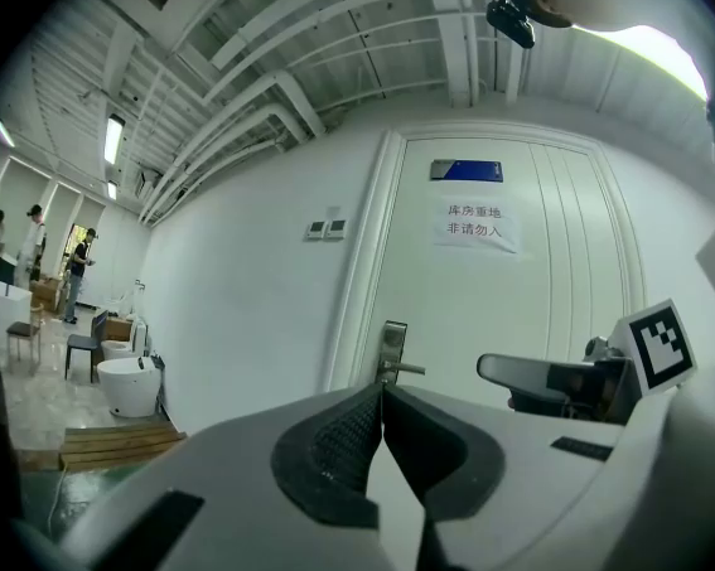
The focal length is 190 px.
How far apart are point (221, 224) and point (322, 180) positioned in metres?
1.011

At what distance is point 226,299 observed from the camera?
1.041m

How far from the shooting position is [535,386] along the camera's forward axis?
9.9 cm

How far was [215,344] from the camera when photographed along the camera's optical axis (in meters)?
0.996

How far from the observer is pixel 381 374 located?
1.827ft

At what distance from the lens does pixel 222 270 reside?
1151 mm

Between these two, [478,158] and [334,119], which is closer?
[478,158]

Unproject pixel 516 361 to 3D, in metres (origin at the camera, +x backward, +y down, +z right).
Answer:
(-0.122, 0.064, 0.133)

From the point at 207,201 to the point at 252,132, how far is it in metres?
0.989

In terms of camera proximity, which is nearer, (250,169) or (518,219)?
(518,219)

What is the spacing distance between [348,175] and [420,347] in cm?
83.7

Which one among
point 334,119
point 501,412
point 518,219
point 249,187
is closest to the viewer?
point 501,412

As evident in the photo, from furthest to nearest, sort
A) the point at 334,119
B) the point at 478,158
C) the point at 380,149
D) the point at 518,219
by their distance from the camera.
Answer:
the point at 334,119, the point at 380,149, the point at 478,158, the point at 518,219

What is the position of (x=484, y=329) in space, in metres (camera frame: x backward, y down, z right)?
(-0.474, 0.128, 0.369)

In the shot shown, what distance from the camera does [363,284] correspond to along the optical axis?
2.182 ft

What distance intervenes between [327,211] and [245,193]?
0.956 m

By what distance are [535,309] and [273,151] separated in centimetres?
195.7

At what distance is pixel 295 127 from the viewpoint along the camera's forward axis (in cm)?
107.1

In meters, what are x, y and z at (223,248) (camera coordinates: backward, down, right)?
(-1.224, -0.264, -0.956)

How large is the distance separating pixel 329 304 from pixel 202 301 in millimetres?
1128

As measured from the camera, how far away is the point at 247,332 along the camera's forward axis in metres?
0.881

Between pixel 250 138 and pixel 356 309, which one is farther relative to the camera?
pixel 250 138

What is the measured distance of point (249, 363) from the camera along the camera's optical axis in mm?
827
